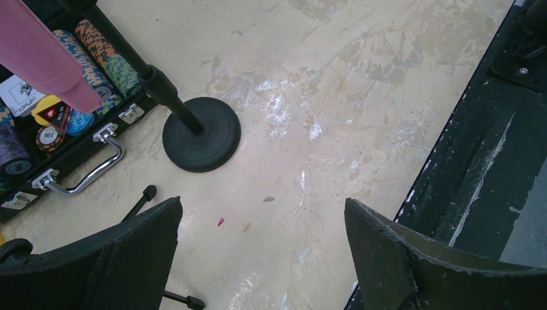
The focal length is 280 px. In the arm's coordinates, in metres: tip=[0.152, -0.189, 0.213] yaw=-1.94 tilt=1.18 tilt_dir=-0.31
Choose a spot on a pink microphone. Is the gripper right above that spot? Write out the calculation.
Pink microphone: at (35, 56)
Spot straight below the gripper: (291, 231)
Error right in the picture ≈ -0.129 m
Error up in the picture ≈ 0.080 m
Picture right, in the arm's axes = (cos(yaw), sin(yaw)) = (cos(-1.94), sin(-1.94)) = (-0.361, -0.933)
Picture up, in the arm's axes = (-sin(yaw), cos(yaw)) = (0.933, -0.361)
Move = error right * picture right + error up * picture up = -0.129 * (-0.361, -0.933) + 0.080 * (0.933, -0.361) = (0.121, 0.091) m
Goal = tip + move = (0.152, -0.189) + (0.121, 0.091) = (0.273, -0.098) m
Length of the move = sqrt(0.121^2 + 0.091^2) = 0.151 m
Lined up (within 0.02 m)? 0.151 >= 0.02, so no
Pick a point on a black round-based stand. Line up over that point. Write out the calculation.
Black round-based stand: at (200, 152)
Spot straight below the gripper: (291, 231)
Error right in the picture ≈ -0.118 m
Error up in the picture ≈ 0.101 m
Picture right, in the arm's axes = (cos(yaw), sin(yaw)) = (cos(-1.94), sin(-1.94)) = (-0.361, -0.933)
Picture up, in the arm's axes = (-sin(yaw), cos(yaw)) = (0.933, -0.361)
Move = error right * picture right + error up * picture up = -0.118 * (-0.361, -0.933) + 0.101 * (0.933, -0.361) = (0.137, 0.074) m
Goal = tip + move = (0.152, -0.189) + (0.137, 0.074) = (0.289, -0.115) m
Length of the move = sqrt(0.137^2 + 0.074^2) = 0.156 m
Lined up already (within 0.02 m)? 0.156 >= 0.02, so no
